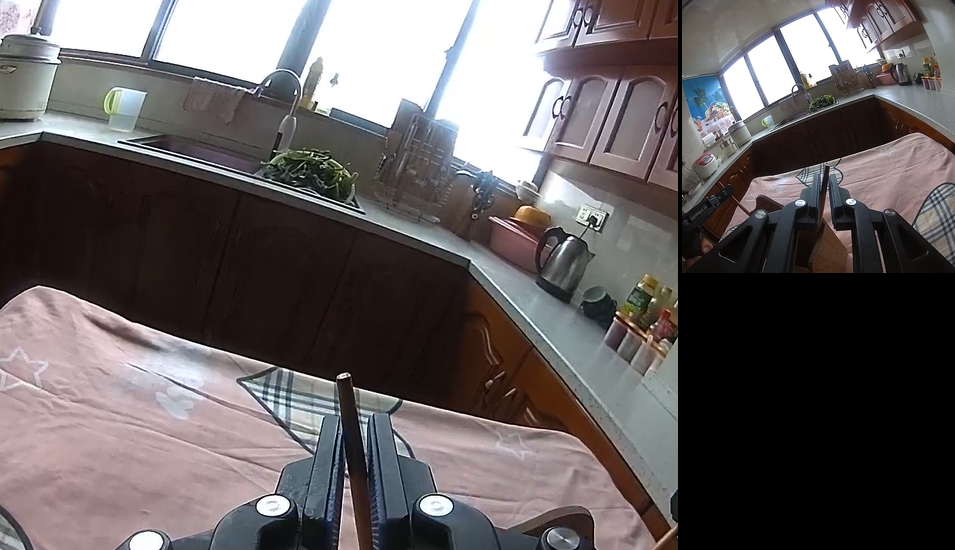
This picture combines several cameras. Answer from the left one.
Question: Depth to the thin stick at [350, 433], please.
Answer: 0.10 m.

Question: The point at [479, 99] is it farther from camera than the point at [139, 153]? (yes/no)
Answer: Yes.

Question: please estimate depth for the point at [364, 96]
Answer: 1.77 m.

